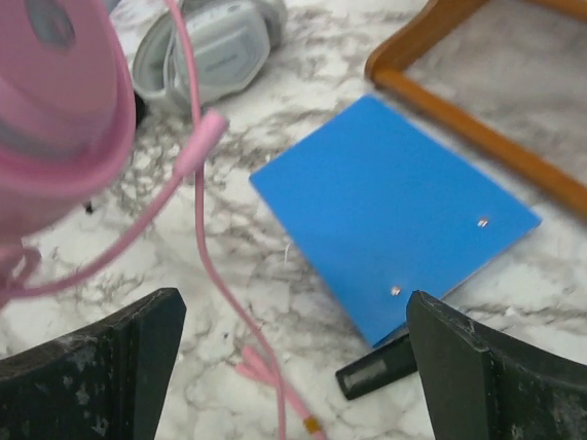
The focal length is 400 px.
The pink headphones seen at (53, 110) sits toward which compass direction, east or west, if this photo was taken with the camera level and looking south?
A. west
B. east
B.
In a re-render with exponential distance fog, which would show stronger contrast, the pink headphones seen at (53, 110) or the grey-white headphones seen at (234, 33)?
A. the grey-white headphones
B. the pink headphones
B.
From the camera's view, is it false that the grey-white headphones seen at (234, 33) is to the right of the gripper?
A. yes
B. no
A.
